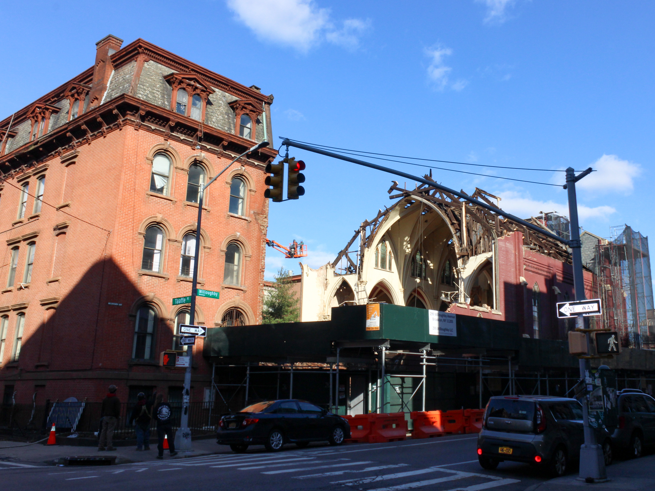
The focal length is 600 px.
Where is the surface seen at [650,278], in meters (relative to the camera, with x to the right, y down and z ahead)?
(25.10, 2.59, 46.34)

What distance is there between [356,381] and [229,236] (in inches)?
352

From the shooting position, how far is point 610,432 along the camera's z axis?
14179 millimetres

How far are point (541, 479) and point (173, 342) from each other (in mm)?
17444

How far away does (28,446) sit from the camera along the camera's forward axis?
19632 mm

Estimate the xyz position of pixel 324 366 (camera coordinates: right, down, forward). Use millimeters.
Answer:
(-155, 6093, 30335)

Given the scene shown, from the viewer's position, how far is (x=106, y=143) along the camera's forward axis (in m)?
26.6

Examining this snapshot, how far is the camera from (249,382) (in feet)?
89.9

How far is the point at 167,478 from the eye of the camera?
11.8 m

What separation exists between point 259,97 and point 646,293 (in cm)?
3339

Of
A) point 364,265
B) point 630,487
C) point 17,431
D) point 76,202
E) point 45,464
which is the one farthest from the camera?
point 364,265

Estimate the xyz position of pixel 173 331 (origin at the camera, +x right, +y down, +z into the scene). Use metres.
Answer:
(-6.57, 3.69, 25.82)

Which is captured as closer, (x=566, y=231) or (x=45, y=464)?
(x=45, y=464)

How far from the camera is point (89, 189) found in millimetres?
26757

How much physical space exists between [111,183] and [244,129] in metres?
7.52

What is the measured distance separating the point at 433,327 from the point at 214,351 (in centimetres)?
940

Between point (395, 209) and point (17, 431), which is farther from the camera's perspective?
point (395, 209)

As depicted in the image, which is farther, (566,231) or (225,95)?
(566,231)

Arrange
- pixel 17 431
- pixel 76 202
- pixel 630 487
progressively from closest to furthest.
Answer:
pixel 630 487
pixel 17 431
pixel 76 202

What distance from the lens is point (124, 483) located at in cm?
1118

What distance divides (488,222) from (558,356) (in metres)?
10.00

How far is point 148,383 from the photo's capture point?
24593mm

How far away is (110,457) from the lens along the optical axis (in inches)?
613
